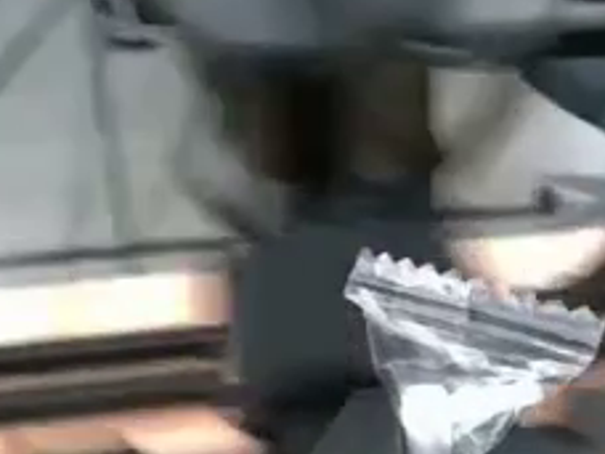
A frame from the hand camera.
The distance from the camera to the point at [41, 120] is 138.5in.
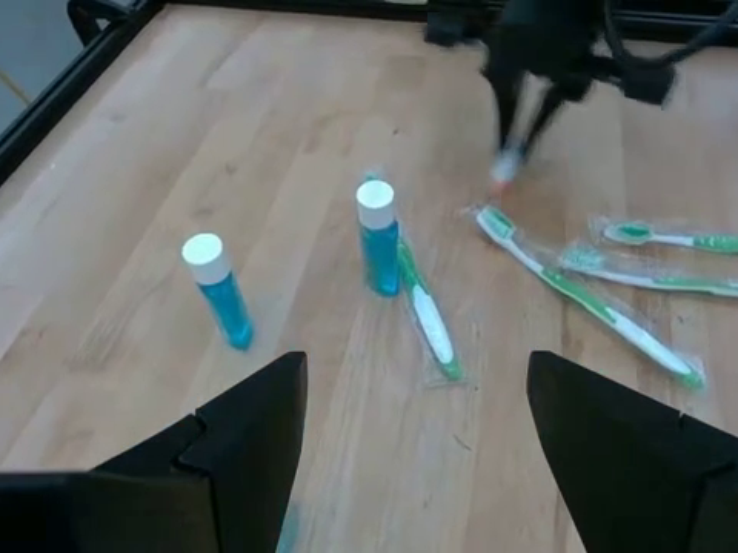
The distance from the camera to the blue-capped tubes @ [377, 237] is 12.1in.
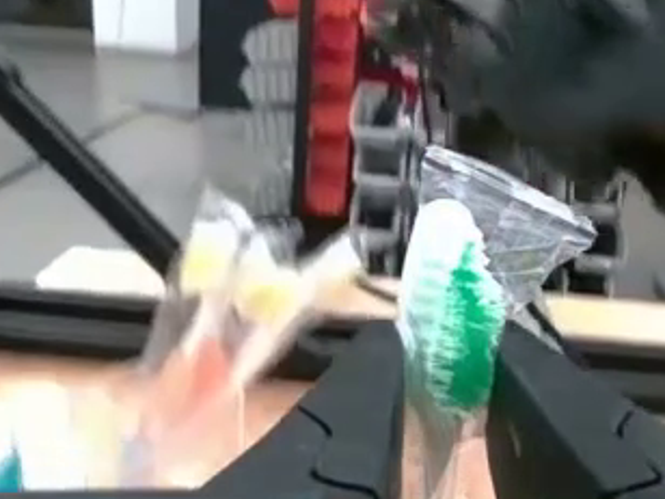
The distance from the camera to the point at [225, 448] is 14.5in.
